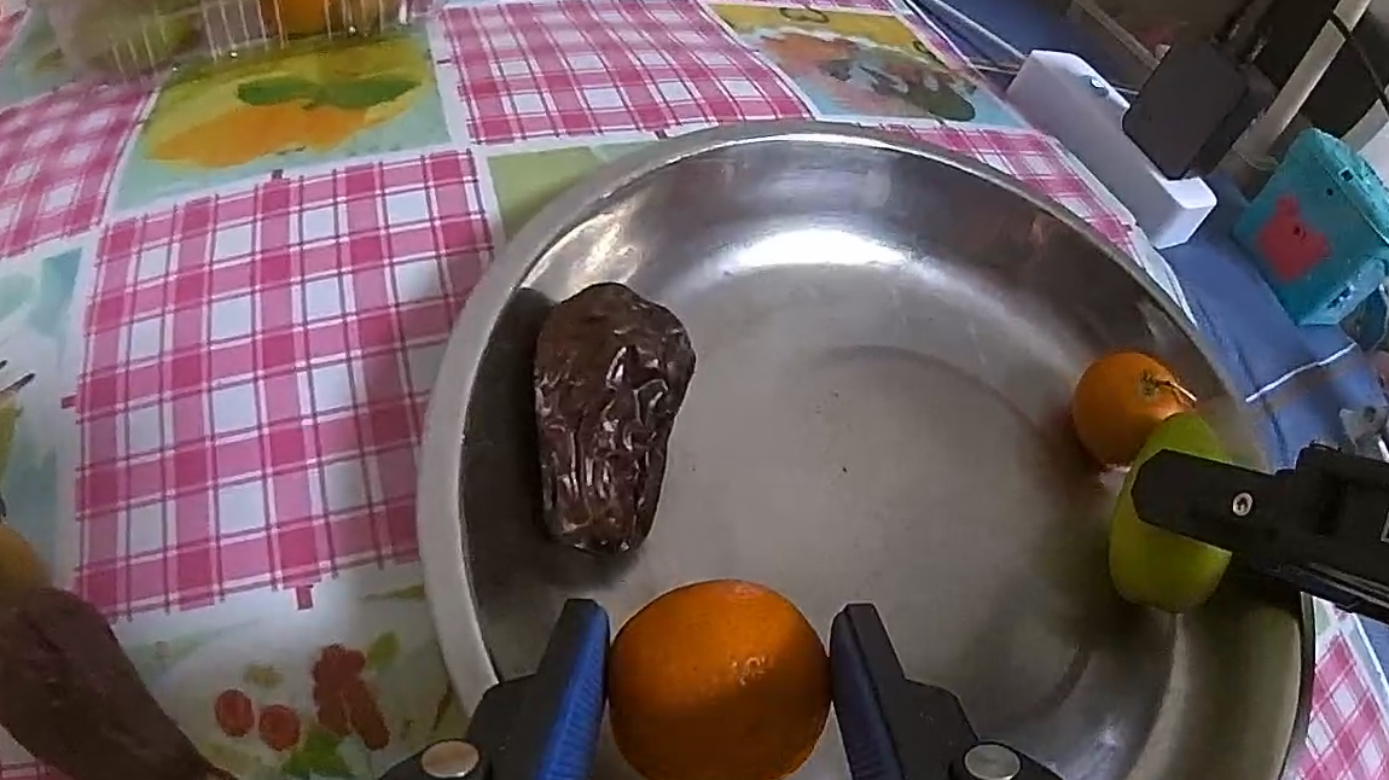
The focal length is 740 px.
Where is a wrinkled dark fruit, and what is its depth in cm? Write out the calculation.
Pixel: (614, 356)
Edges: (565, 542), (632, 292)
Size in pixels = √((632 − 565)² + (542 − 292)²) = 259 px
Actual size ≈ 5.2 cm
Distance from the camera = focal length × actual size / size in pixels = 740 × 5.2 / 259 = 14.9 cm
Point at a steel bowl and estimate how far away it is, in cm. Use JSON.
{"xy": [895, 319], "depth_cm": 21.3}
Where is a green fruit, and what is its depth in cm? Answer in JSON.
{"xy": [1157, 569], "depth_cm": 16.0}
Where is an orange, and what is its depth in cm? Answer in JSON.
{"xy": [721, 679], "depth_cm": 10.5}
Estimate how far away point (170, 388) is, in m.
0.148
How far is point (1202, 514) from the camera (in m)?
0.139
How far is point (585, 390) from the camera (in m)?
0.140
